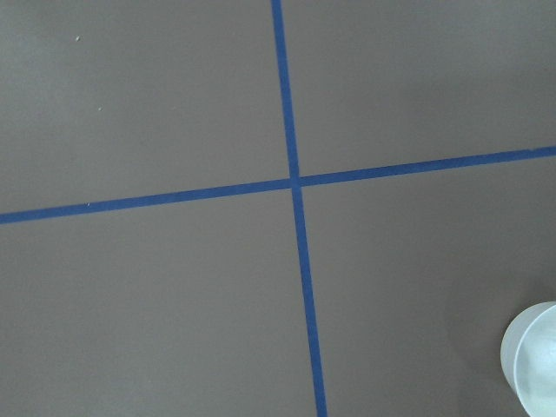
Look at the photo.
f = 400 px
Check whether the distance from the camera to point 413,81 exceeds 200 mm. yep
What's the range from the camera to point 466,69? 397 mm
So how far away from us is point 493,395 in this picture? 390 mm
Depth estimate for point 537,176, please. 394 mm
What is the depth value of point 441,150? 396 mm
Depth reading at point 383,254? 395 mm
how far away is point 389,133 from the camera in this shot 397 mm
